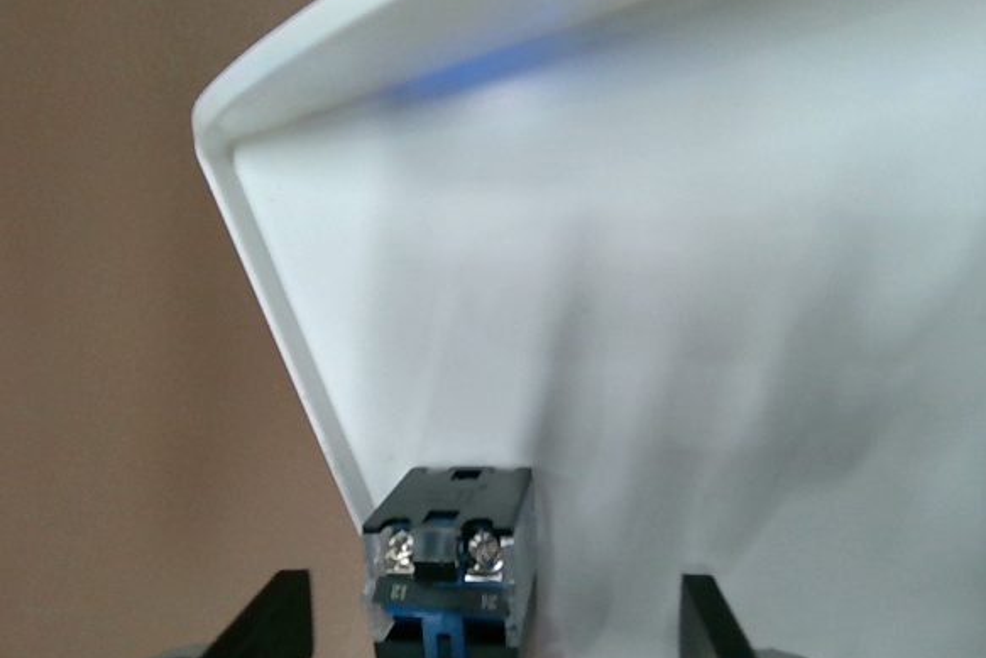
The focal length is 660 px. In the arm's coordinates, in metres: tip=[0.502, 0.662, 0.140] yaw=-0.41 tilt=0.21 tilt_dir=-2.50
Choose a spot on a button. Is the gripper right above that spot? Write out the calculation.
Button: at (454, 597)
Going straight down, the gripper lands at: (502, 592)
Offset right in the picture ≈ -0.005 m
Offset up in the picture ≈ 0.021 m
Picture right, in the arm's axes = (cos(yaw), sin(yaw)) = (cos(-0.41), sin(-0.41)) = (0.917, -0.399)
Picture up, in the arm's axes = (-sin(yaw), cos(yaw)) = (0.399, 0.917)
Move = offset right * picture right + offset up * picture up = -0.005 * (0.917, -0.399) + 0.021 * (0.399, 0.917) = (0.004, 0.021) m
Goal = tip + move = (0.502, 0.662) + (0.004, 0.021) = (0.506, 0.683) m
Length of the move = sqrt(0.004^2 + 0.021^2) = 0.021 m
Lined up (within 0.02 m)? 0.021 >= 0.02, so no
